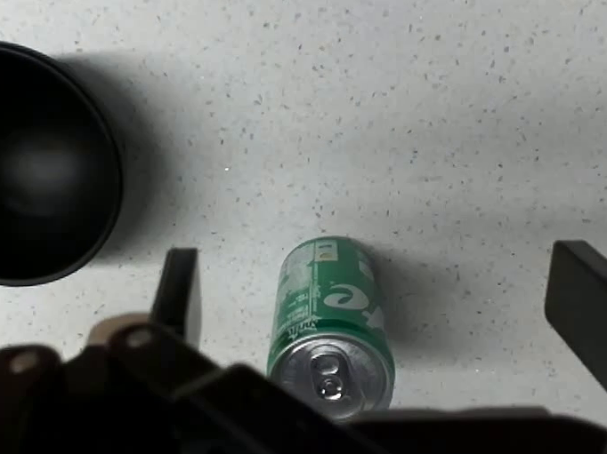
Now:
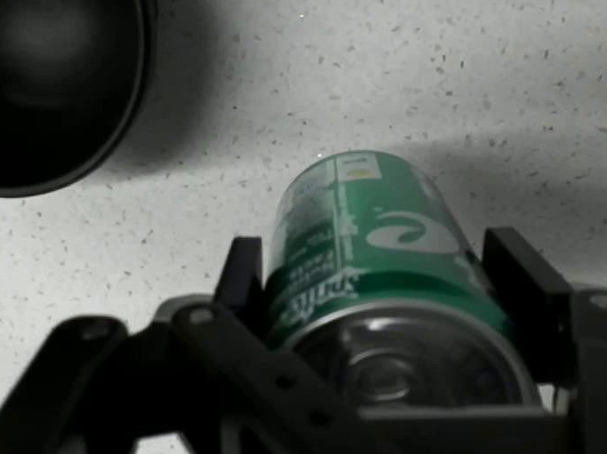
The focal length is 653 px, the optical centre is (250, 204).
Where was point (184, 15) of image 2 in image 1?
[143, 158]
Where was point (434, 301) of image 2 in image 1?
moved
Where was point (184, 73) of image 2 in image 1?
[139, 197]
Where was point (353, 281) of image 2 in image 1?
moved
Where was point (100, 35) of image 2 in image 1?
[81, 169]
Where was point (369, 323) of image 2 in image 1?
moved
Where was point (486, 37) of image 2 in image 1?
[349, 197]
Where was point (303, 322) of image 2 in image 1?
moved
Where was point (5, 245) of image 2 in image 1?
out of view
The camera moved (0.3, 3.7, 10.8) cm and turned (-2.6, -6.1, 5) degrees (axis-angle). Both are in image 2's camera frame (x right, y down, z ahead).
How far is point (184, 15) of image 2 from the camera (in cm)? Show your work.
Match in image 1: (143, 158)
Lens distortion: small
With the camera's turn undone = (143, 158) rotated by (2.6, 6.1, -5) degrees = (208, 135)
Parallax in y = 135 - 15 = 120 px
Pixels from centre = 135 - 204 = -69 px
Depth = (focal length * move down - pixels from centre * move ahead) / parallax = (653 * 3.7 - (-69) * 10.8) / 120 = (2416.1 - (-745.2)) / 120 = 3161.3 / 120 = 26.3 cm
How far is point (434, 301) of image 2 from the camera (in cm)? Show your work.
Match in image 1: it moved, so can't triangulate
Depth ~ 12.4 cm
